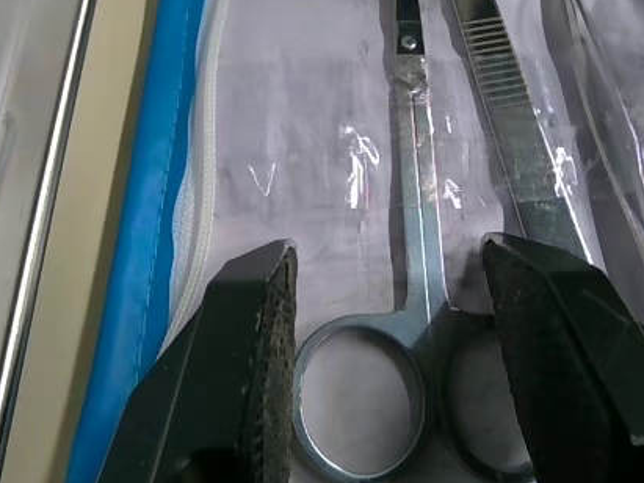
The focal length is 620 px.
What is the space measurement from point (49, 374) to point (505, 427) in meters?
0.076

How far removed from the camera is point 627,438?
58 mm

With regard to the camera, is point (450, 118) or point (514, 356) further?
point (450, 118)

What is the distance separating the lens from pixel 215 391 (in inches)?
2.48

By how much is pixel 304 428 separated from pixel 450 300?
31mm

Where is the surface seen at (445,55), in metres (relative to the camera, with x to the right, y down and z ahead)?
(0.025, -0.038, 0.124)

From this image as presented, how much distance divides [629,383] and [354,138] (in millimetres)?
71

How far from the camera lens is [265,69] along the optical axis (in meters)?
0.127

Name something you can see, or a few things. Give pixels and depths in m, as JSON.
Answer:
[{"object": "scalpel handle", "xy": [505, 118], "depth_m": 0.115}]

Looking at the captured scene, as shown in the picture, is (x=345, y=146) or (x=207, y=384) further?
(x=345, y=146)

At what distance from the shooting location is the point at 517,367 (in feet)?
0.272

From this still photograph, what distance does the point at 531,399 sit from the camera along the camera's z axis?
7.8cm

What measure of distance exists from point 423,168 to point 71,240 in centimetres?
6.8

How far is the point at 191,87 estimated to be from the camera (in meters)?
0.121

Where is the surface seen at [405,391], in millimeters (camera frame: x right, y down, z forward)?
(13, 23, 98)

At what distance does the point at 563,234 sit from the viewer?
0.104 meters

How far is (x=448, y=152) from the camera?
0.374 feet
